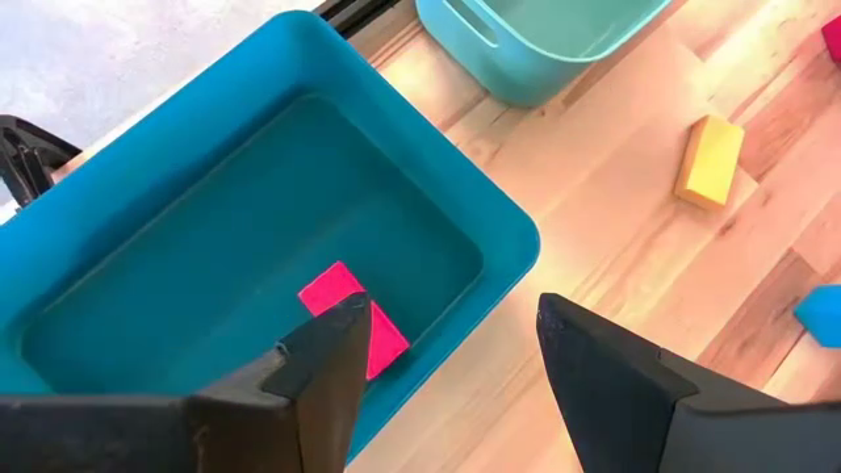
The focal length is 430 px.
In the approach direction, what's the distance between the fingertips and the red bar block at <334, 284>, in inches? 4.5 in.
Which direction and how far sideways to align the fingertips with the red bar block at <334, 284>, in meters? 0.059 m left.
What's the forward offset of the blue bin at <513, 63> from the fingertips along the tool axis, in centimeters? 16.3 cm.
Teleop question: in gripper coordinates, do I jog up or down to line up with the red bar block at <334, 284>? Down.
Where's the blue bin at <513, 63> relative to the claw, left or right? Right.
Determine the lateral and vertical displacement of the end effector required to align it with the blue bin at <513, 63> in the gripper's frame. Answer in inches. 1.6 in right, 2.7 in up.
